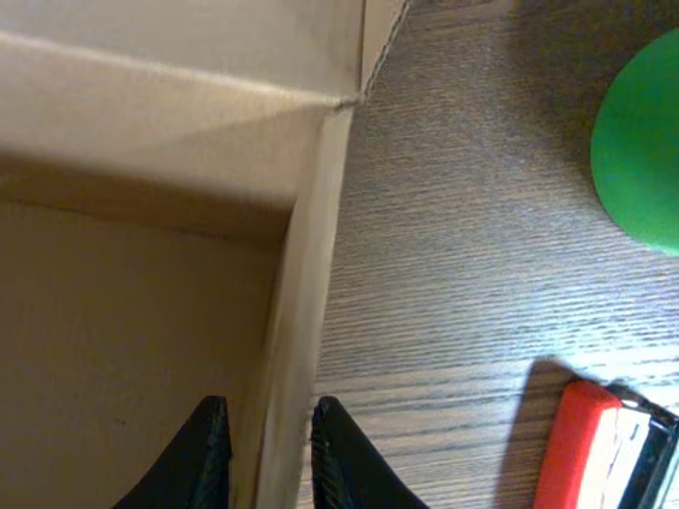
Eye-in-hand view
tool tip to the green-rimmed tape roll, in tool frame
Options: 11.9 cm left, 4.6 cm up, 7.2 cm forward | 11.9 cm right, 4.6 cm down, 7.2 cm forward | 11.9 cm left, 4.6 cm down, 7.2 cm forward | 11.9 cm right, 4.6 cm up, 7.2 cm forward
11.9 cm right, 4.6 cm up, 7.2 cm forward
